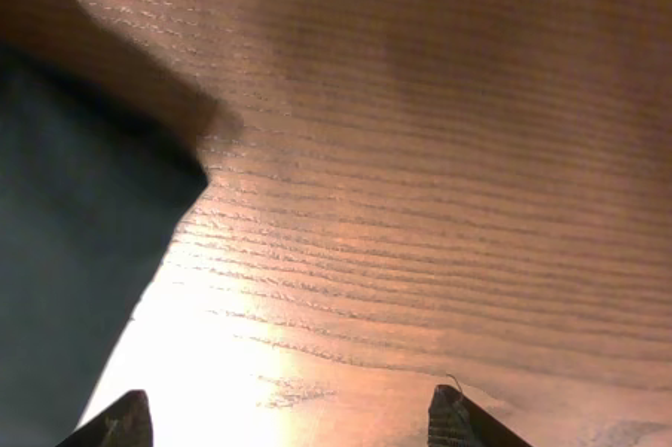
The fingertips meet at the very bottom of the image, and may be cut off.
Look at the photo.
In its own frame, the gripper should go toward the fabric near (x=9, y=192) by 9 centimetres to the left and 2 centimetres up.
